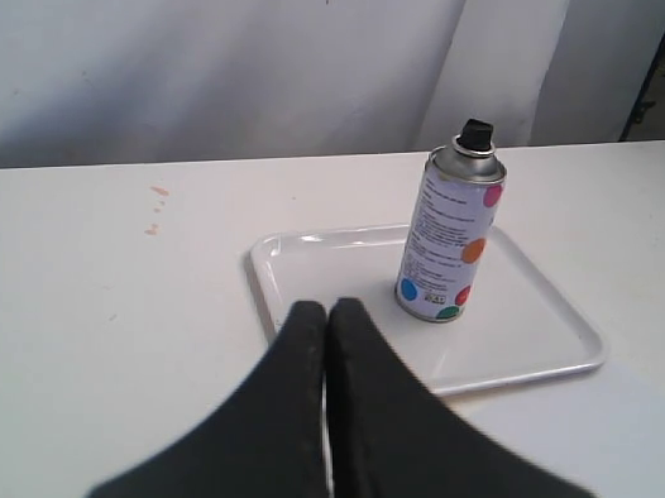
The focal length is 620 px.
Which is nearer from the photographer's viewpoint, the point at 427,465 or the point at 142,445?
the point at 427,465

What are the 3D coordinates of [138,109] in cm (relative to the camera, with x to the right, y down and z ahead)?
(-25.2, -18.1, 79.7)

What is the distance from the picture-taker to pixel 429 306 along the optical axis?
535 mm

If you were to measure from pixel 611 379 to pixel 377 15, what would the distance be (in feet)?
1.849

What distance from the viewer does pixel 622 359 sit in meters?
0.542

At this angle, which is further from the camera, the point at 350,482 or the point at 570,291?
the point at 570,291

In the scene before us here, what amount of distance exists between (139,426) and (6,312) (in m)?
0.155

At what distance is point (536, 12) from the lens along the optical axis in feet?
2.864

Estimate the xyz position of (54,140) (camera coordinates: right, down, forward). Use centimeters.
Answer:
(-34.9, -13.6, 77.5)

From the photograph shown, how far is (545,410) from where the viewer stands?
0.484m

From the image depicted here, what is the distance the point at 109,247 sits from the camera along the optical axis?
57.0 centimetres

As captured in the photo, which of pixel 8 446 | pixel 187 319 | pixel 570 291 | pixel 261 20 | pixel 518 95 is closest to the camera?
pixel 8 446

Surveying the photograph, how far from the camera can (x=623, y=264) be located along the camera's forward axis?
2.171 feet

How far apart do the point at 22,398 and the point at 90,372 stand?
45 mm

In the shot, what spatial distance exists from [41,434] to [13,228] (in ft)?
0.784

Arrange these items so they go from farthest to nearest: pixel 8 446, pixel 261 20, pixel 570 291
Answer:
pixel 261 20
pixel 570 291
pixel 8 446

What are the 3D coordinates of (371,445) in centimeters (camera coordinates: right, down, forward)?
(0.4, 2.1, 7.0)

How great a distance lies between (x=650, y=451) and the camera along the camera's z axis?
1.528 ft

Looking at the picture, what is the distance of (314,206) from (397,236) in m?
0.099

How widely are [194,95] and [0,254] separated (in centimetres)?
36.2

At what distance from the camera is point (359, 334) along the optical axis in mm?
101

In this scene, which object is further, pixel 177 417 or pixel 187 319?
pixel 187 319

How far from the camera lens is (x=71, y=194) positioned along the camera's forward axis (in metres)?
0.631
